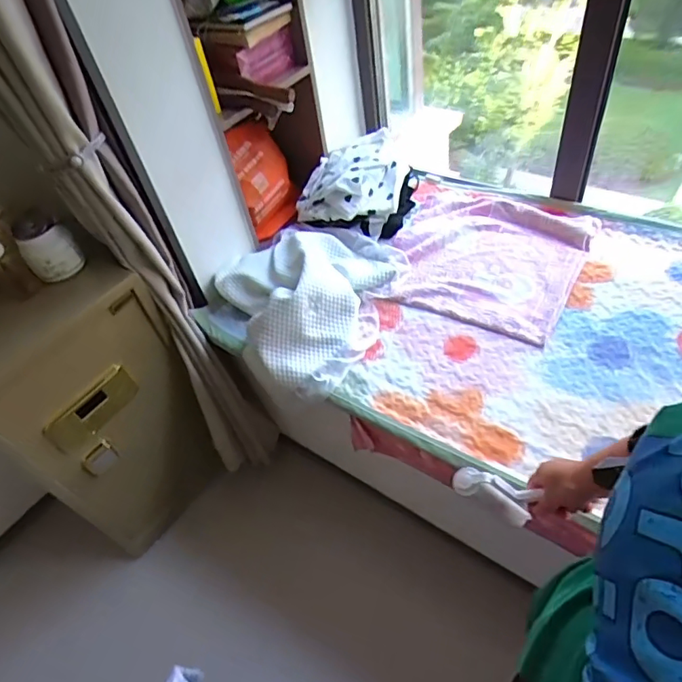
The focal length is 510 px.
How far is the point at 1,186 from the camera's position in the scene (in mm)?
1034

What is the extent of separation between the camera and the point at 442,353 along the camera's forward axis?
115.6 cm

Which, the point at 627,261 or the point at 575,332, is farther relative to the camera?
the point at 627,261

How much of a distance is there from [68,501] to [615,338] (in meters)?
1.324

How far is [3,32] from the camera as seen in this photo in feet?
2.635

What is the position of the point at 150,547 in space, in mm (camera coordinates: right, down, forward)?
(-568, 615, 1507)

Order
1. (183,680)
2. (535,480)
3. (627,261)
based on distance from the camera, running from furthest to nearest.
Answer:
(627,261) > (183,680) > (535,480)

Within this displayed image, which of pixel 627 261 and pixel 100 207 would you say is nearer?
pixel 100 207

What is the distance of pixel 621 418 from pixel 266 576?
117.5cm

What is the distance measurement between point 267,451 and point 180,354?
0.470 metres

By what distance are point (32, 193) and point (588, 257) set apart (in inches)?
50.79

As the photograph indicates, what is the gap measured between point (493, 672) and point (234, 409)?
3.696 ft

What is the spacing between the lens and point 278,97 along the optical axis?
1.219 m

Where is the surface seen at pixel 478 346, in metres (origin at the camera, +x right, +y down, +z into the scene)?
(0.311, 0.012, 1.157)

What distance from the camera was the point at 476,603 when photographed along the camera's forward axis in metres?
1.591

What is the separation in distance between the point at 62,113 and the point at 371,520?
136.9cm

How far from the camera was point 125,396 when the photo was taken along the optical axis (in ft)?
4.064

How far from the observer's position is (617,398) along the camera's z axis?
101.8 cm

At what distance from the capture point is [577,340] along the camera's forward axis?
1.129 m

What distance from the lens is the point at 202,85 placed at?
1.159m

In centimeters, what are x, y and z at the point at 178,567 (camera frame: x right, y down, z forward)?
(-50.2, 69.9, 156.3)

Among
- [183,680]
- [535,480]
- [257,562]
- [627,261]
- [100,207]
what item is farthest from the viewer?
[257,562]

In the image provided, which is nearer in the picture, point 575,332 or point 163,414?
point 575,332
